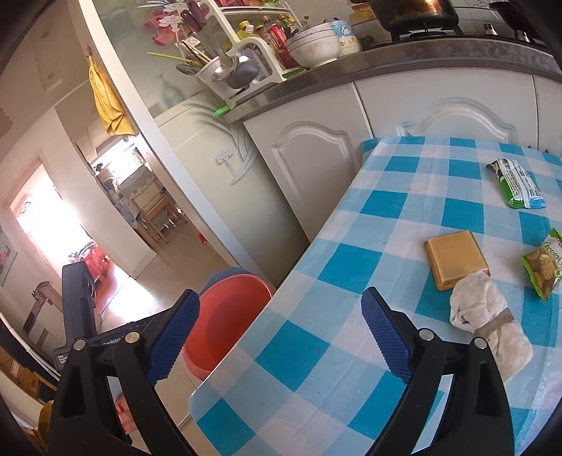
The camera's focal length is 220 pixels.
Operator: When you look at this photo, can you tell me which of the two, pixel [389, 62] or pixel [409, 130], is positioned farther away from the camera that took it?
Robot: pixel [409, 130]
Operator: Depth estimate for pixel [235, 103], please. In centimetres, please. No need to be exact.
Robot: 58
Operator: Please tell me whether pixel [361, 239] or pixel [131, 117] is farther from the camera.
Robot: pixel [131, 117]
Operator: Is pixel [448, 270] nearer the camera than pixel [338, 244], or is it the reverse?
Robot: pixel [448, 270]
